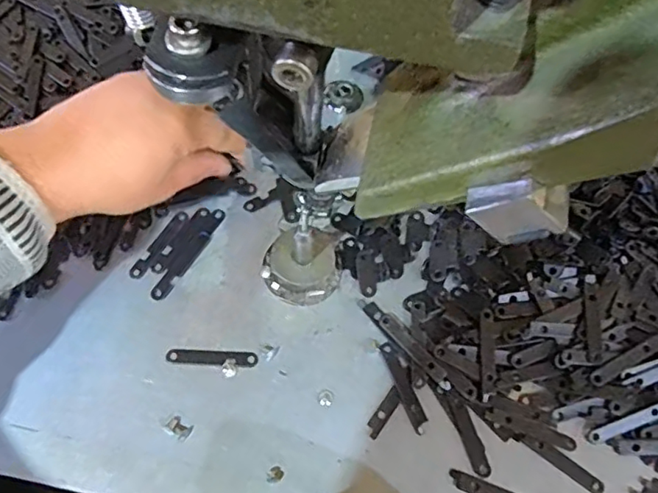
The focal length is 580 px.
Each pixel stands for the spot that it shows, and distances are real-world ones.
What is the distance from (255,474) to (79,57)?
30.8cm

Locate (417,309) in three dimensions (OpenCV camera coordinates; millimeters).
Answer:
(54, 38, 352)

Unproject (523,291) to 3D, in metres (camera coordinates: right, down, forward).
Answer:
(0.119, 0.027, 0.355)

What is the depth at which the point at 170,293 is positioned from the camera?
0.352 metres

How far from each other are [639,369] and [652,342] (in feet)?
0.062

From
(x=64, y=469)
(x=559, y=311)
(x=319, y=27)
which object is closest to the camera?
(x=319, y=27)

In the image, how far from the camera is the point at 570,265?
36.0 cm

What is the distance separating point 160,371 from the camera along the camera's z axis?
0.334 metres

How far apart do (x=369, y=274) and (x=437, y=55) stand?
0.239m

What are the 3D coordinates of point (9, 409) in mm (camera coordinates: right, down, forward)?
(-177, 90, 321)

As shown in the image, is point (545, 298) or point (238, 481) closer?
point (238, 481)

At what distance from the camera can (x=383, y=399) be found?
33.3cm

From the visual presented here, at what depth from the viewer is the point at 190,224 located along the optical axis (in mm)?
370

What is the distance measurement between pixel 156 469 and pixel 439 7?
282mm

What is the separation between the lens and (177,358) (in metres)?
0.337

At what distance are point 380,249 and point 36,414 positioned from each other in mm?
220

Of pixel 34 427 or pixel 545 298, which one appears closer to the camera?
pixel 34 427

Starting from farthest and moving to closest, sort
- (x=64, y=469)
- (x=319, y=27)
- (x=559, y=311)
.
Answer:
1. (x=559, y=311)
2. (x=64, y=469)
3. (x=319, y=27)

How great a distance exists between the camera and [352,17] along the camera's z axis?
0.408ft

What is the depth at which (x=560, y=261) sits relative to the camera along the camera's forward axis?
1.192 ft

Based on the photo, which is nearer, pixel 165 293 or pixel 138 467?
pixel 138 467

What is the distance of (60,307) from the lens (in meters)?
0.347

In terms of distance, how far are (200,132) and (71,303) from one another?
13.2 cm
